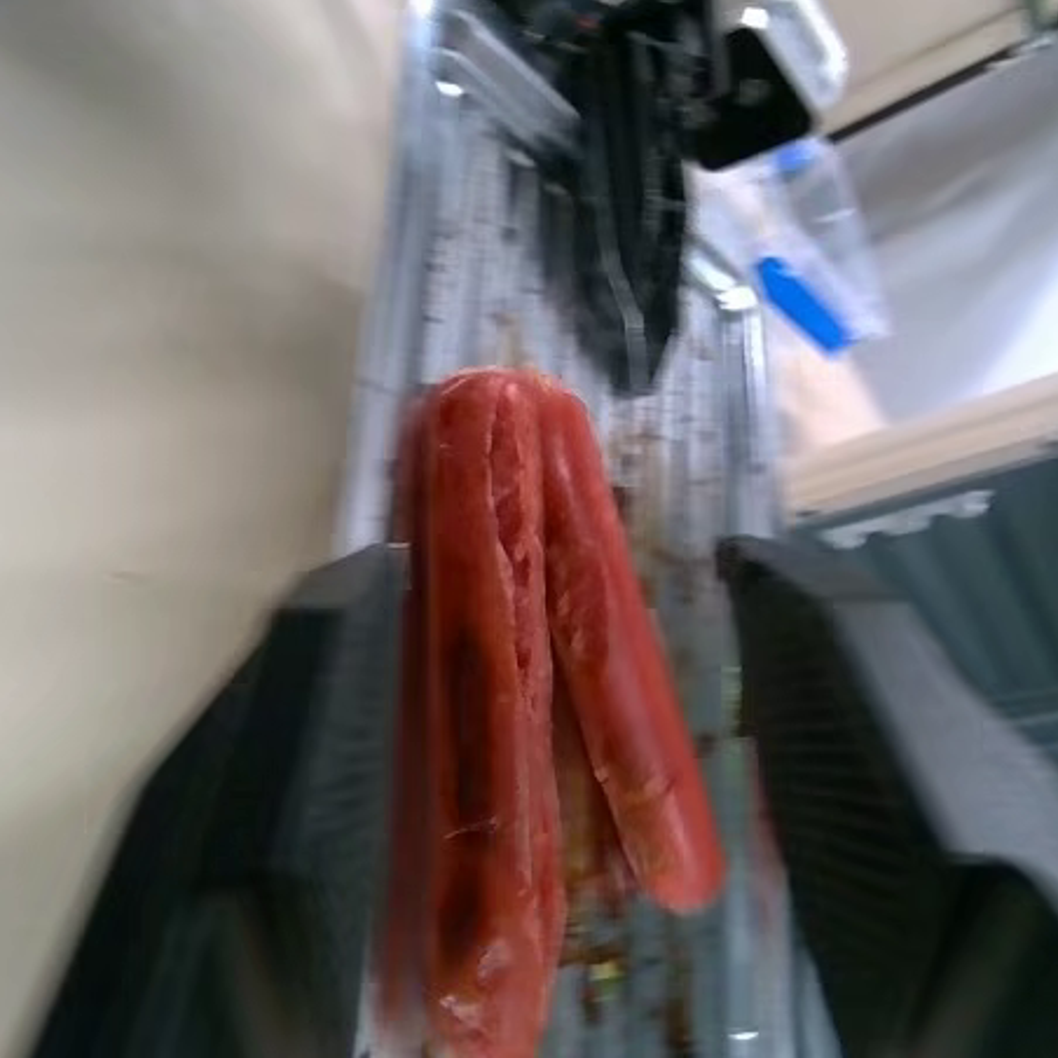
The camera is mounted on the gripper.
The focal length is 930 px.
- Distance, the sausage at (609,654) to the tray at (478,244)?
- 79 mm
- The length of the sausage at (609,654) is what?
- 68 mm
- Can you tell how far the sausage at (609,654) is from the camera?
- 130 mm
